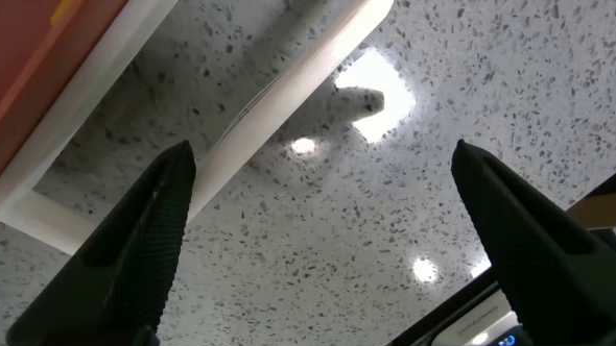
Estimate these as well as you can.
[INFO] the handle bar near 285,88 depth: 4.3 in
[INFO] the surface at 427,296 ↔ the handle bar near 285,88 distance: 6.9 in
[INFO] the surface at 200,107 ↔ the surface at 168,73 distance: 0.7 in
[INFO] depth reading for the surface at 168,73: 5.4 in
